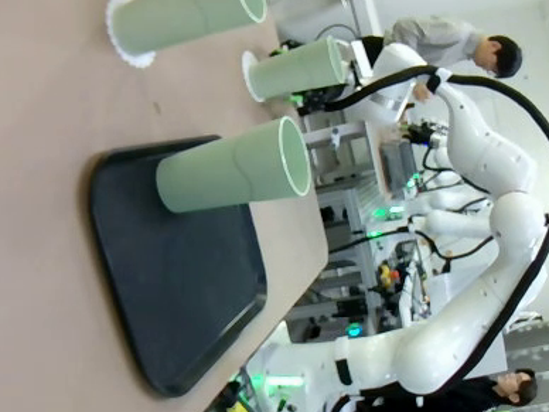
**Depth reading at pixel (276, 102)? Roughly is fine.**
About 1.04 m.

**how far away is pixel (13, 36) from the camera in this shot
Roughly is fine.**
About 0.40 m.

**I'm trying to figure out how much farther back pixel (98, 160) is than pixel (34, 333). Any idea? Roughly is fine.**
About 0.12 m.

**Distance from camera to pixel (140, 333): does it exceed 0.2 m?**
Yes.

